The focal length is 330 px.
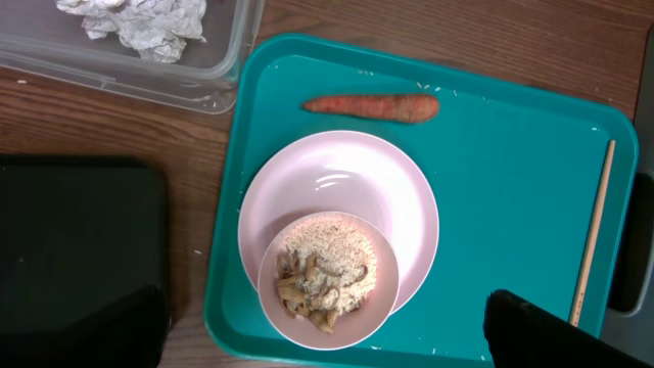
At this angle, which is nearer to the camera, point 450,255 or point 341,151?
point 341,151

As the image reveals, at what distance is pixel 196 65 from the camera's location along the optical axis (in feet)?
0.951

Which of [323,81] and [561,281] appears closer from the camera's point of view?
[323,81]

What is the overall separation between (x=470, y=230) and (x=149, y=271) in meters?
0.312

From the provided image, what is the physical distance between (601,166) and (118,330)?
17.61 inches

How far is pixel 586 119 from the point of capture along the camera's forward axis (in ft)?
1.141

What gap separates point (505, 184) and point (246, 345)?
30.2 centimetres

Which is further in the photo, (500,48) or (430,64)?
(500,48)

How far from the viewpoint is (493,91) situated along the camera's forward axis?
328 millimetres

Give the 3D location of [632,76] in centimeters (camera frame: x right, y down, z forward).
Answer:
(33.0, -11.9, 35.7)

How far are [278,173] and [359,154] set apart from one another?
76 mm

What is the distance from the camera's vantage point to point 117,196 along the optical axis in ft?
0.955

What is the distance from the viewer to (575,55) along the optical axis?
34.7 centimetres

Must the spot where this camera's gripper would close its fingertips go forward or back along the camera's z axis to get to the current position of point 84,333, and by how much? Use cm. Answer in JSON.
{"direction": "back", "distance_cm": 3.1}

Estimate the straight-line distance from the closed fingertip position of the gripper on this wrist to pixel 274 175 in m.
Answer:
0.215

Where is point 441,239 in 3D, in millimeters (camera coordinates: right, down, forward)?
(116, 55, 337)

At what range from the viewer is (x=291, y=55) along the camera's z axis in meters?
0.306

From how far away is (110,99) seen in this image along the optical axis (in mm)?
290

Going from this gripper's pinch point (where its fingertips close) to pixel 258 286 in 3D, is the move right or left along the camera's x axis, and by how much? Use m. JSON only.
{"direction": "left", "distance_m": 0.059}

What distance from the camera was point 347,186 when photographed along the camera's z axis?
31.8cm

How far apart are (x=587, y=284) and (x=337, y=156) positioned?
0.309 meters

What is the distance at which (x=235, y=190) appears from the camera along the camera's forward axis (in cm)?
30.3

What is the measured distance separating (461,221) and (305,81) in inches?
8.21

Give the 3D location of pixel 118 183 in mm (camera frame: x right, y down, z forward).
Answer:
(-185, -2, 290)

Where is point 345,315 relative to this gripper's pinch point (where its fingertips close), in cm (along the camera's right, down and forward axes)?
(1.8, 8.7, 21.2)
